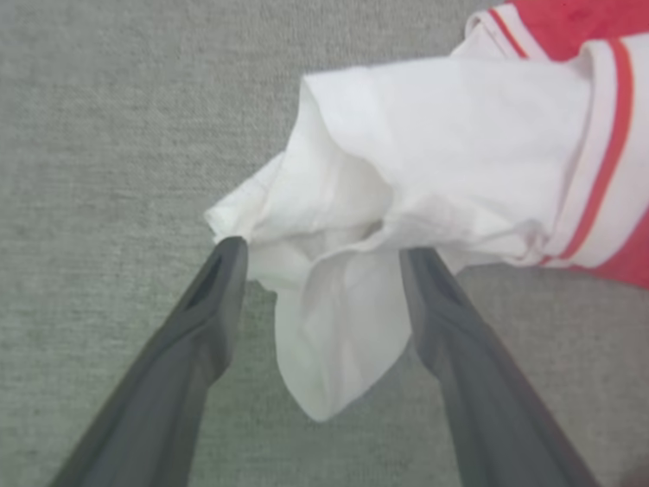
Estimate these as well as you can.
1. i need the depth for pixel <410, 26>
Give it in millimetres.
148mm or so.
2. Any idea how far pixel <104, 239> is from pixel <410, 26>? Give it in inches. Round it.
Best guess: 5in.
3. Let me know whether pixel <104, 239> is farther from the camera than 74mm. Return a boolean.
True
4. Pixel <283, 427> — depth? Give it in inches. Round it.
It's 5in away.
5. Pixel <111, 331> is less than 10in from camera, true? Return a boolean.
True
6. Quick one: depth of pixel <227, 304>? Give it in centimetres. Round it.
Maybe 9cm.
